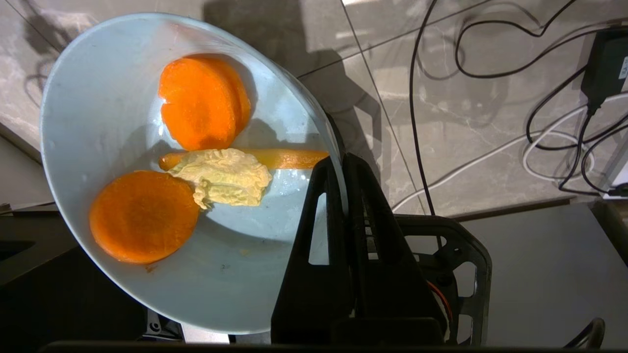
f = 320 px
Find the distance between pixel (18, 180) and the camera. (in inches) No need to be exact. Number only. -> 36
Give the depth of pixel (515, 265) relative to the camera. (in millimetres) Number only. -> 733
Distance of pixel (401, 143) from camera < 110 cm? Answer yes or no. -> Yes.
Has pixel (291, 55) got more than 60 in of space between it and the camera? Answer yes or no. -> No.
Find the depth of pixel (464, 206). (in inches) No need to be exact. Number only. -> 34
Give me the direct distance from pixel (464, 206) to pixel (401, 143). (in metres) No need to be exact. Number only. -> 0.28
